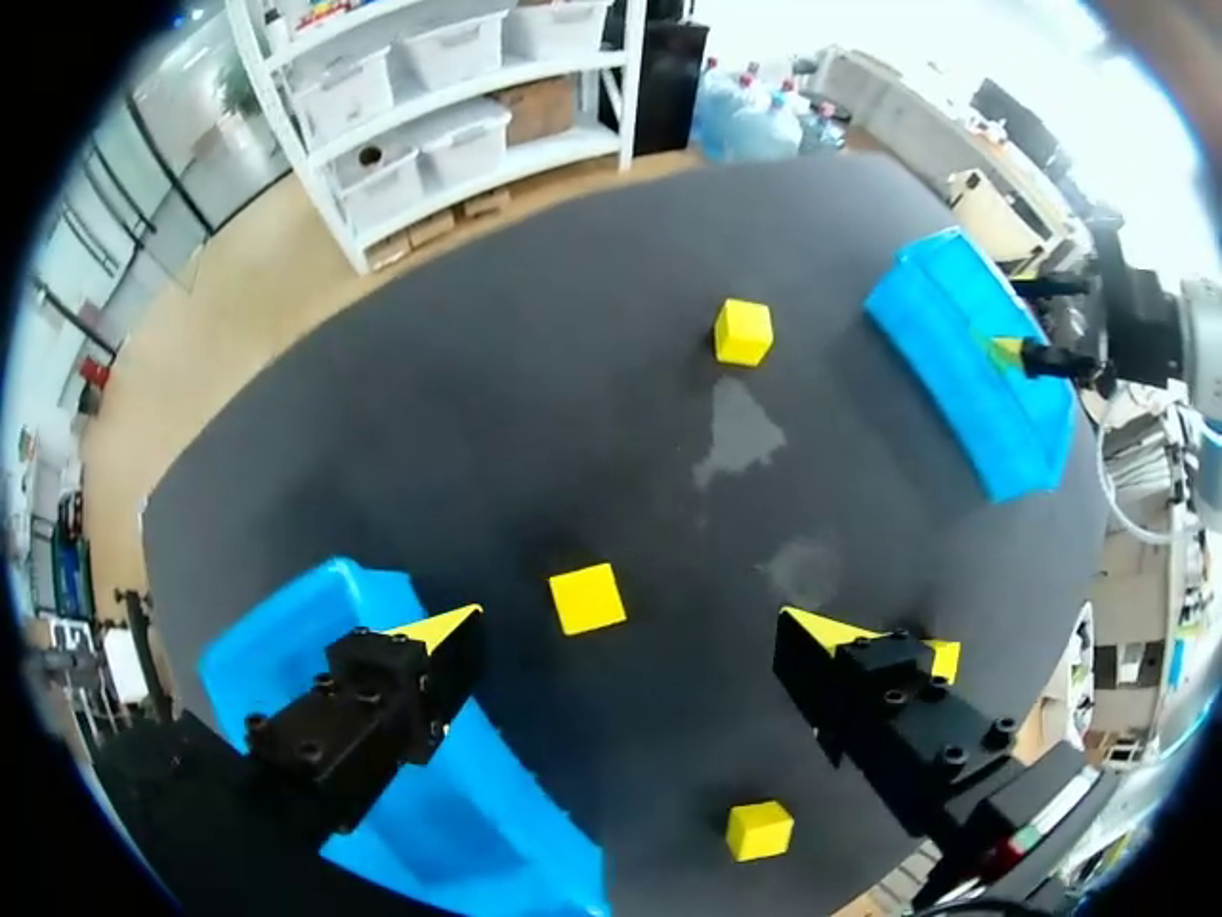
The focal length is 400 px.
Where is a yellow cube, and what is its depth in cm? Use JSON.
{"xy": [583, 593], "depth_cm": 18.9}
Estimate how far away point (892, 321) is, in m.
0.27
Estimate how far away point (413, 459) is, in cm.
22.8
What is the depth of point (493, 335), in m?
0.26
